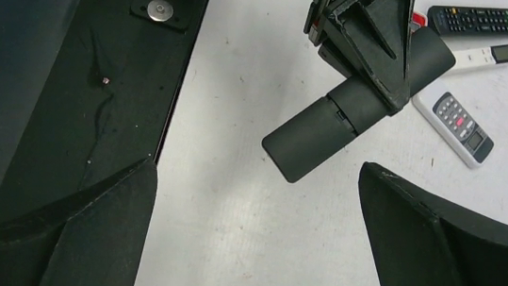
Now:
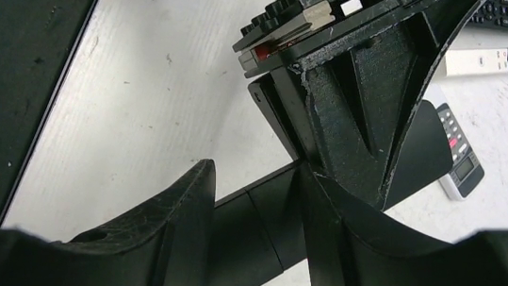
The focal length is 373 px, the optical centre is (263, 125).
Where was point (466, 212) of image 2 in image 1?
[487, 180]
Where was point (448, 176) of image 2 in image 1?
[462, 147]
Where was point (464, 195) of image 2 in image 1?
[479, 161]
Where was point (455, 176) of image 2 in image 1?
[469, 147]
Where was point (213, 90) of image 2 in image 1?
[273, 97]
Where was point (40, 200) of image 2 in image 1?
[170, 177]
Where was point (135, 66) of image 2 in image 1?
[220, 86]
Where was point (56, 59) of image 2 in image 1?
[172, 86]
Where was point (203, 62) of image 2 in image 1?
[264, 80]
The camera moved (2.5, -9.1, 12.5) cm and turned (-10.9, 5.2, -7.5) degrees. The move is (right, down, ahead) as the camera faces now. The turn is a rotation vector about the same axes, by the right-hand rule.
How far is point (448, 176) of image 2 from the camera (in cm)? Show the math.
Same point in image 1: (462, 147)
Lens distortion: small
Without the rotation = (462, 147) rotated by (10.9, -5.2, 7.5) degrees = (421, 99)
Parallax in y = 99 - 176 = -77 px
Pixels from centre = 99 - 125 = -26 px
Depth = (focal length × move down - pixels from centre × move ahead) / parallax = (373 × (-9.1) - (-26) × 12.5) / (-77) = (-3394.3 - (-325)) / (-77) = -3069.3 / (-77) = 39.9 cm
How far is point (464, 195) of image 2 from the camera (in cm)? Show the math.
Same point in image 1: (479, 161)
Lens distortion: small
Without the rotation = (479, 161) rotated by (10.9, -5.2, 7.5) degrees = (433, 114)
Parallax in y = 114 - 195 = -81 px
Pixels from centre = 114 - 125 = -11 px
Depth = (focal length × move down - pixels from centre × move ahead) / parallax = (373 × (-9.1) - (-11) × 12.5) / (-81) = (-3394.3 - (-137.5)) / (-81) = -3256.8 / (-81) = 40.2 cm
